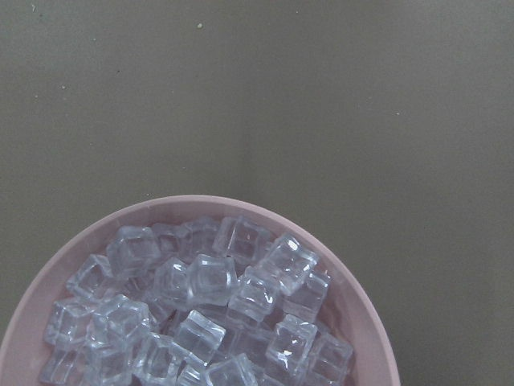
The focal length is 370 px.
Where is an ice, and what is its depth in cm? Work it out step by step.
Location: (132, 252)
Opposite edges: (125, 226), (140, 275)
Apparent span = √((140 − 125)² + (275 − 226)²) = 51 px
Physical span ≈ 3.0 cm
Depth = focal length × physical span ÷ apparent span = 370 × 3.0 ÷ 51 = 21.8 cm
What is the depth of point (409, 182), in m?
0.284
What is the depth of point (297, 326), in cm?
21.1
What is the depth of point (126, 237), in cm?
20.1
